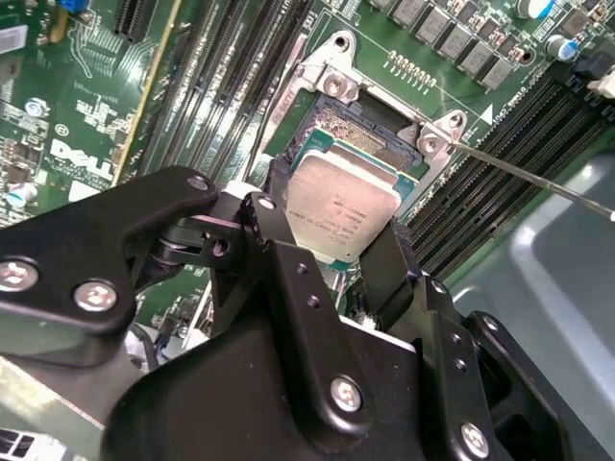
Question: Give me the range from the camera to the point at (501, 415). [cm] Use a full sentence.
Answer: Relative to the camera, the point at (501, 415) sits at a depth of 10 cm.

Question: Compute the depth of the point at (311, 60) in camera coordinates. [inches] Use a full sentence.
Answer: The point at (311, 60) sits 6 in from the camera.

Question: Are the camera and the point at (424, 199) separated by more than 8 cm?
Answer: yes

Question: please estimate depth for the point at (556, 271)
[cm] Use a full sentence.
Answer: The camera sees the point at (556, 271) at a depth of 16 cm.

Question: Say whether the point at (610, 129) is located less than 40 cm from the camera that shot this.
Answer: yes

